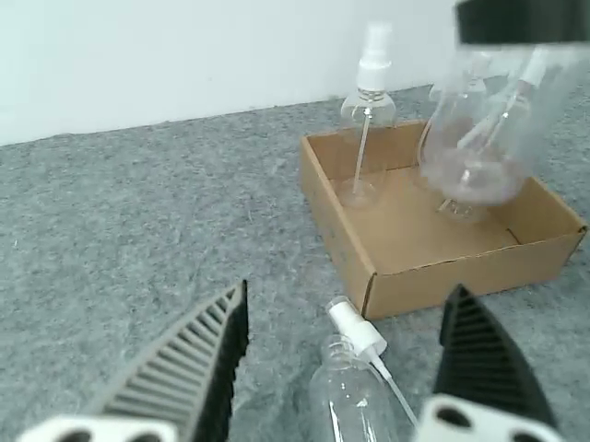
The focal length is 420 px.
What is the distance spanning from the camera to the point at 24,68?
0.365m

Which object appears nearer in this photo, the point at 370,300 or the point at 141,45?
the point at 370,300

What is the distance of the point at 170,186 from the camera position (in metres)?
0.337

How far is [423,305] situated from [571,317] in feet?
0.283

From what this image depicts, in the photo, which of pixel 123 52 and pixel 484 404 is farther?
pixel 123 52

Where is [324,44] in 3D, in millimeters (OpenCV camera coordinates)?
(30, -179, 415)

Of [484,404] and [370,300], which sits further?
[370,300]

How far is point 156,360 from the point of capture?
0.088 metres

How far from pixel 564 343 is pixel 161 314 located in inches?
9.39

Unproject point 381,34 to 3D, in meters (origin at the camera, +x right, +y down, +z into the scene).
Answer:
(0.053, -0.116, 0.255)

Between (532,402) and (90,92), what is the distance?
0.423 metres

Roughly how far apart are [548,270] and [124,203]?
11.81 inches

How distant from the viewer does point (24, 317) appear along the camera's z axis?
0.862 feet

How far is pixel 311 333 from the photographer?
0.249 metres

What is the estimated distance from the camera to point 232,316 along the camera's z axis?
10.4 centimetres

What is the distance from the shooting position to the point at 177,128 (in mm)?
391

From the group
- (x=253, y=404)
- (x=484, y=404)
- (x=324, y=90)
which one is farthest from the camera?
(x=324, y=90)

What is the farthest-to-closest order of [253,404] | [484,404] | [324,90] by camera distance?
[324,90] > [253,404] > [484,404]

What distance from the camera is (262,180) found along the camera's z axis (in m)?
0.337

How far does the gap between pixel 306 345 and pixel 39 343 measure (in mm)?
160

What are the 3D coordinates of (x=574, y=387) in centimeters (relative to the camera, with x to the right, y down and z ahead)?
(15.1, 8.8, 22.3)

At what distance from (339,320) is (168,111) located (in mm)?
288

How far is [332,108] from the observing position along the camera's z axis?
0.403 meters
